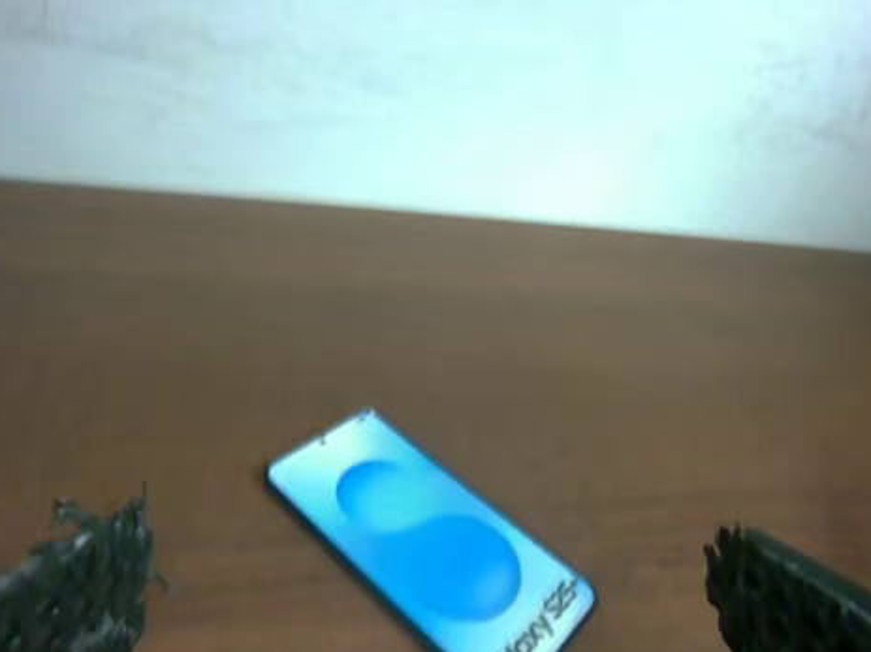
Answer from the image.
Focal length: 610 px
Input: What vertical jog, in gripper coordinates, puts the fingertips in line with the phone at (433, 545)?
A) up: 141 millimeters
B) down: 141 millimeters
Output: B)
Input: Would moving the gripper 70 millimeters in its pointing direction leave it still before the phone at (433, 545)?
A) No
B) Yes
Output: B)
